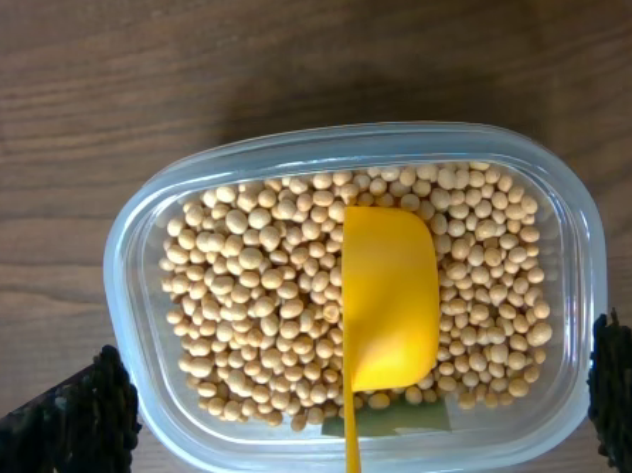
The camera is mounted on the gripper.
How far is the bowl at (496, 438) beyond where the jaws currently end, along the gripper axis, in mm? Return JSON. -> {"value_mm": 44}
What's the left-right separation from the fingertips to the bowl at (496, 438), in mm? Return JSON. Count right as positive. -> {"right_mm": 53}
